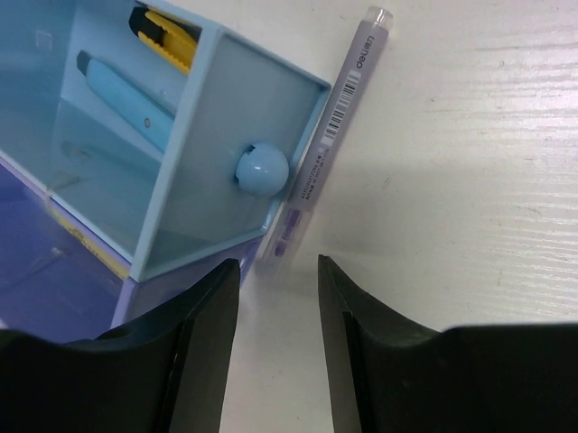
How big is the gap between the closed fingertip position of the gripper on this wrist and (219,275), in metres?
0.035

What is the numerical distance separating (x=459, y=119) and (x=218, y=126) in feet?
0.289

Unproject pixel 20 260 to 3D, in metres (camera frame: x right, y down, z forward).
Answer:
(-0.143, 0.022, 0.186)

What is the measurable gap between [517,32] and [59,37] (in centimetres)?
22.8

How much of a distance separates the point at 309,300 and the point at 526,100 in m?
0.118

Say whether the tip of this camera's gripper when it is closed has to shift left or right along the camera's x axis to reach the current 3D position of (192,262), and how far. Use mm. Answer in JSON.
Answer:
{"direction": "left", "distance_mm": 30}

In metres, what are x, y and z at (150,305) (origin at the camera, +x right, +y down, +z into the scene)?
(-0.048, 0.030, 0.122)

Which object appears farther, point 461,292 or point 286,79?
point 461,292

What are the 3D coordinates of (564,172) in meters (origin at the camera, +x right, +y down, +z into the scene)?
(0.092, -0.016, 0.118)

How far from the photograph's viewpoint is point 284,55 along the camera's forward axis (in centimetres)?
15.7

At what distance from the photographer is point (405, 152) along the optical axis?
14.0 cm

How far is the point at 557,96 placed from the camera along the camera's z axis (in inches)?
4.56

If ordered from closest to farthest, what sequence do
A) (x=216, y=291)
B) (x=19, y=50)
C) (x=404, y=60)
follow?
(x=216, y=291) < (x=404, y=60) < (x=19, y=50)

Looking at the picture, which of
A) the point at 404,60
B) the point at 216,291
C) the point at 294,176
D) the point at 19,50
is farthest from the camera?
the point at 19,50

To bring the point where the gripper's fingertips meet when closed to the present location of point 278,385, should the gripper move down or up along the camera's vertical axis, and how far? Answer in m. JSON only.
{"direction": "down", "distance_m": 0.068}

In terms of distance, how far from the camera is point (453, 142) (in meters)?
0.132

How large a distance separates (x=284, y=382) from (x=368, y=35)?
0.545 ft

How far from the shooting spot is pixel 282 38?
0.156 meters

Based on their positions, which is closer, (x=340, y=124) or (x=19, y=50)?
(x=340, y=124)

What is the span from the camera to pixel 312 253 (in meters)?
0.165

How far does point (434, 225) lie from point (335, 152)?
50 millimetres

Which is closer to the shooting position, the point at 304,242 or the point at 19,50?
the point at 304,242

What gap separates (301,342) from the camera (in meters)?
0.175

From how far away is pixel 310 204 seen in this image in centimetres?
16.2

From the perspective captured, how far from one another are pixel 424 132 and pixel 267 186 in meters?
0.064

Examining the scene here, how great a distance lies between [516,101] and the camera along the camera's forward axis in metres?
0.121

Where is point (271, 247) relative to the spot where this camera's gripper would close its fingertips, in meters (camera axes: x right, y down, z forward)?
(-0.004, -0.005, 0.026)
